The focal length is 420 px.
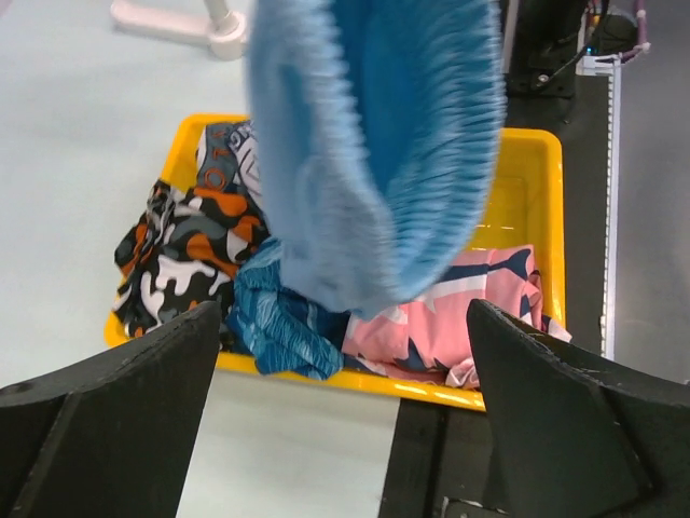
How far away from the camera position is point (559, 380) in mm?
85

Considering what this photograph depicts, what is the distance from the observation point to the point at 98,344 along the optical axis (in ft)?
1.379

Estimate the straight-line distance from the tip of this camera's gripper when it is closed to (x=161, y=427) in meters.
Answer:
0.068

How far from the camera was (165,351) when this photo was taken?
0.105 metres

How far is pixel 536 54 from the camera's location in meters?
0.475

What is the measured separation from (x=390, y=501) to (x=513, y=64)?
467 mm

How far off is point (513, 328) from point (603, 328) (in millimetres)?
314

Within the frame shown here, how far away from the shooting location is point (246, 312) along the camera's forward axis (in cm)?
32.5

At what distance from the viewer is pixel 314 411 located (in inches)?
14.76

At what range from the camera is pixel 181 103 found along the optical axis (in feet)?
1.730

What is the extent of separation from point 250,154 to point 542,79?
330 millimetres

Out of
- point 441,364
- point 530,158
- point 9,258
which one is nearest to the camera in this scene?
point 441,364

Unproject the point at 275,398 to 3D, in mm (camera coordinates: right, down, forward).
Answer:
(-67, 124, 383)

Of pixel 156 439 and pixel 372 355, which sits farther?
pixel 372 355

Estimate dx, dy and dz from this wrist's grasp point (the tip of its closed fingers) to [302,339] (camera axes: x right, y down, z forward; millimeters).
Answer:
(-32, 38, 158)

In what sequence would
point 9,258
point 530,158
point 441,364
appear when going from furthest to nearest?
point 9,258
point 530,158
point 441,364

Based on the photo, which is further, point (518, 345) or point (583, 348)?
point (583, 348)

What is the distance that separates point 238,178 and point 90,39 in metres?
0.409

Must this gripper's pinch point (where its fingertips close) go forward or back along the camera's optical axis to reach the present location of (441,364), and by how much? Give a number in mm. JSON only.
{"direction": "forward", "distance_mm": 164}

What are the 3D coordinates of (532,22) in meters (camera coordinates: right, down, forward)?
(0.205, -0.269, 0.467)

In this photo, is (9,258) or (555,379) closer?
(555,379)

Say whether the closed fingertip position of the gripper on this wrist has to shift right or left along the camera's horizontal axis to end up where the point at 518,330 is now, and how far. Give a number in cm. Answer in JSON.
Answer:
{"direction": "right", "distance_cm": 4.7}

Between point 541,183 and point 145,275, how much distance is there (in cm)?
35.6

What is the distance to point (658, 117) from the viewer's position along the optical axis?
17.30 inches

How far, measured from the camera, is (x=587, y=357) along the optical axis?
0.093 m

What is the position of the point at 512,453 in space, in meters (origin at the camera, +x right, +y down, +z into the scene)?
(0.043, 0.050, 0.110)

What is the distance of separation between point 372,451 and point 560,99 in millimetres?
412
